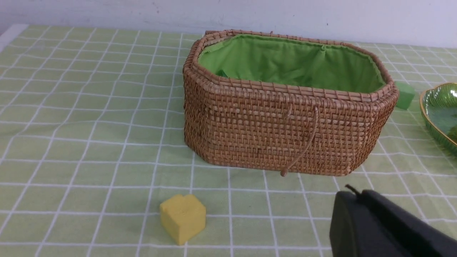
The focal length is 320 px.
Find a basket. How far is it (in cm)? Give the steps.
Pixel: (285, 136)
Endpoints: (184, 92), (388, 118)
Size in pixels = √((388 − 184)² + (118 − 92)²) = 206 px
Physical size ≈ 25.7 cm
Depth = focal length × physical size / size in pixels = 320 × 25.7 / 206 = 39.9 cm
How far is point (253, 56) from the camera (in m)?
0.498
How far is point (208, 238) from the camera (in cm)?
34.3
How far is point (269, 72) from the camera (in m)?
0.511
